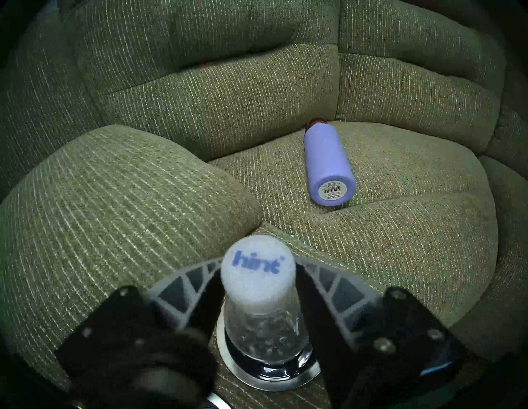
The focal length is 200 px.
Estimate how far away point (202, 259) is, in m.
0.18
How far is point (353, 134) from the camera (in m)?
0.52
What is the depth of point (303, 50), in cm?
45.1
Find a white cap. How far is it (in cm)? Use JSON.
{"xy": [257, 274], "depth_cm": 9.4}
